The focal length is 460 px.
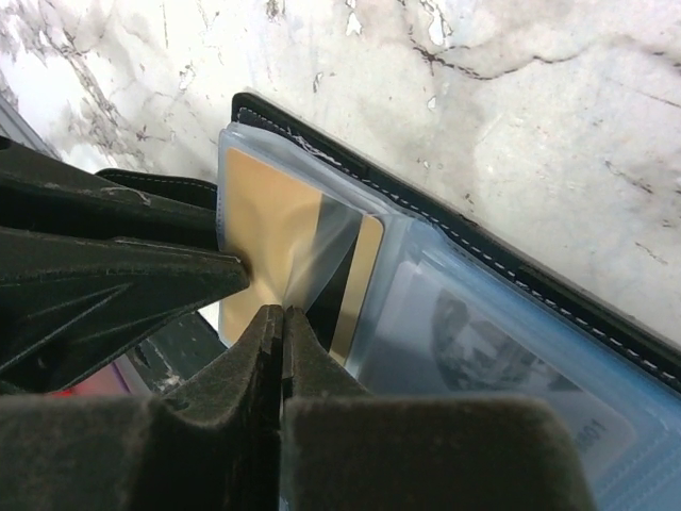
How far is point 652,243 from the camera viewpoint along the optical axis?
0.081 meters

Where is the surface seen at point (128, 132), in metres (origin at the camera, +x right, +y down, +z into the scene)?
(-0.107, -0.062, 0.224)

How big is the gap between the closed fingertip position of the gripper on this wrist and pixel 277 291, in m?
0.009

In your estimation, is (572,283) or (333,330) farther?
(333,330)

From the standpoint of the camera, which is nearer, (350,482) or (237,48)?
(350,482)

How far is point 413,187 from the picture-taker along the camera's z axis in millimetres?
112

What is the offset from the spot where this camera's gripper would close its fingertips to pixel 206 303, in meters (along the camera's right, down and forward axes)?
(-0.027, -0.003, 0.004)

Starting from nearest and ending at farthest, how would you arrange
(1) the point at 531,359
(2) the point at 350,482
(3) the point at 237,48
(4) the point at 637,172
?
(2) the point at 350,482
(4) the point at 637,172
(1) the point at 531,359
(3) the point at 237,48

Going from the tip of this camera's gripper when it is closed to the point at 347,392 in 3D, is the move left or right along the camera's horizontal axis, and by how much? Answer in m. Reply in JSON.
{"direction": "right", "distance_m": 0.019}

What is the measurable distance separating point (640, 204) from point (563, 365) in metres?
0.034

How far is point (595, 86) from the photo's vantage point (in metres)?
0.079

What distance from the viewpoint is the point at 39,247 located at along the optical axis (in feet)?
0.372

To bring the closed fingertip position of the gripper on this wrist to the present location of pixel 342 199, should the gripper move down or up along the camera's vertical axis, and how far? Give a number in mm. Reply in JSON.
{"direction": "up", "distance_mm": 34}

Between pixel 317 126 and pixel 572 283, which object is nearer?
pixel 572 283

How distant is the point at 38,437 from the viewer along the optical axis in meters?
0.030

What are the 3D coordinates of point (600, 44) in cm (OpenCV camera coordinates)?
(4.1, -3.4, 7.7)

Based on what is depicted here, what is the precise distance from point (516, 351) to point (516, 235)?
0.025 meters

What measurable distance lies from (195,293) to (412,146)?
83 millimetres

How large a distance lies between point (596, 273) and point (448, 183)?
34mm

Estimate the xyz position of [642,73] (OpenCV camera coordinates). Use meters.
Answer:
(0.046, -0.028, 0.075)

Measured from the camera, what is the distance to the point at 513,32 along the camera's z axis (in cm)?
8.6

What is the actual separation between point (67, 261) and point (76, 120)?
206mm

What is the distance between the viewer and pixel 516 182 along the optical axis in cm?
9.4

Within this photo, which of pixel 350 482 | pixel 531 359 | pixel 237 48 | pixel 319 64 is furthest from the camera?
pixel 237 48

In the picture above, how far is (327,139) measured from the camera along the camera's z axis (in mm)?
126

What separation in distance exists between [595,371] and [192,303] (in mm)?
114

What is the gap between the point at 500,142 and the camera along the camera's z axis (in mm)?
94
